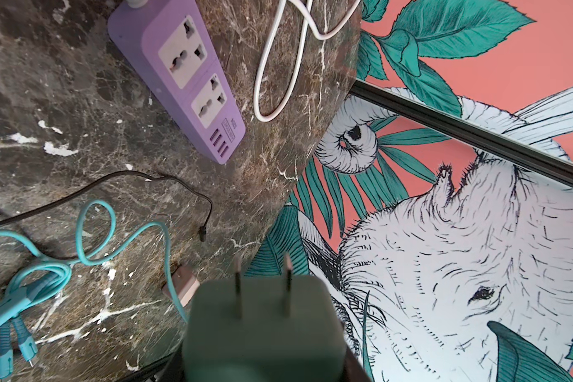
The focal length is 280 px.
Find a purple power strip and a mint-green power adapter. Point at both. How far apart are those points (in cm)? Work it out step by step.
Purple power strip: at (159, 34), depth ≈ 16.9 cm
Mint-green power adapter: at (264, 345), depth ≈ 6.7 cm
Offset in the image plane ≈ 13.8 cm
Depth offset = 16.9 - 6.7 = 10.2 cm
Distance = √(offset in the image plane² + depth offset²) = √(13.8² + 10.2²) = 17.2 cm
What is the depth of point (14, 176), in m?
0.166
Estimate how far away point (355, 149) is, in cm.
78.7
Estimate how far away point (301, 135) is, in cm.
57.8
